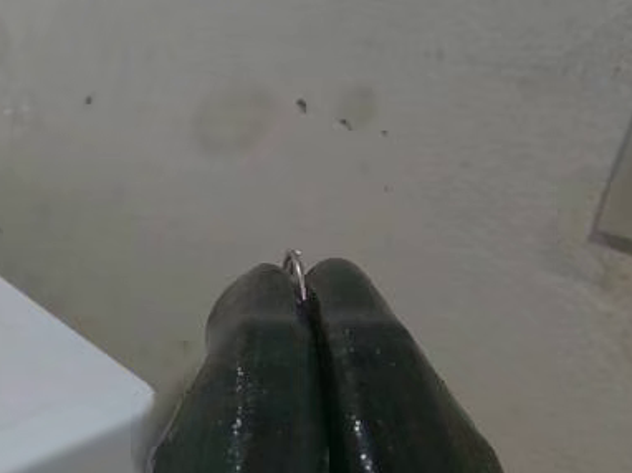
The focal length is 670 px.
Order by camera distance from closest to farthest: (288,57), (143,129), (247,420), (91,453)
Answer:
(247,420)
(91,453)
(288,57)
(143,129)

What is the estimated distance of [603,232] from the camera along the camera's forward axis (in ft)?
1.05

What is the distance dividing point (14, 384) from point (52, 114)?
35.2 cm

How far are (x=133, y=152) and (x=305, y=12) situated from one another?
0.692 ft

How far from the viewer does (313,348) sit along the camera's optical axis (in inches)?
2.96

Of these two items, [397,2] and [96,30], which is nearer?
[397,2]

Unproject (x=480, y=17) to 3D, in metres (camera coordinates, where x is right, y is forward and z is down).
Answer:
(0.079, 0.342, -0.107)

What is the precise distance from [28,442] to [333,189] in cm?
22.6

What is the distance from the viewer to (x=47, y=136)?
2.113 feet

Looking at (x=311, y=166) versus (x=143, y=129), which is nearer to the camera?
(x=311, y=166)

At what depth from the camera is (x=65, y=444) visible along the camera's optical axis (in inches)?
12.15

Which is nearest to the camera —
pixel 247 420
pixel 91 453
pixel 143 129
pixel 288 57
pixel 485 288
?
pixel 247 420

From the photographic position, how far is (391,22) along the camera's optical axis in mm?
374

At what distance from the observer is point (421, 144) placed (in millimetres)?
374

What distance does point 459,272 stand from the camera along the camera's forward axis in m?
0.37

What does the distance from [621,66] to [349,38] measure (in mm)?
147

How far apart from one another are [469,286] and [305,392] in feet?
1.03

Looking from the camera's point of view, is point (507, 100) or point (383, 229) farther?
point (383, 229)

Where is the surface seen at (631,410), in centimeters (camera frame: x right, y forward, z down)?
(14.5, 32.8, 8.1)

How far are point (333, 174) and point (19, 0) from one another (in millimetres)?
419

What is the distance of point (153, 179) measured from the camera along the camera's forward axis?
53.7 centimetres

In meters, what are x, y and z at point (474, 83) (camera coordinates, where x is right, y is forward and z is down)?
(0.078, 0.349, -0.077)

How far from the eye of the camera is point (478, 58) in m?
0.34
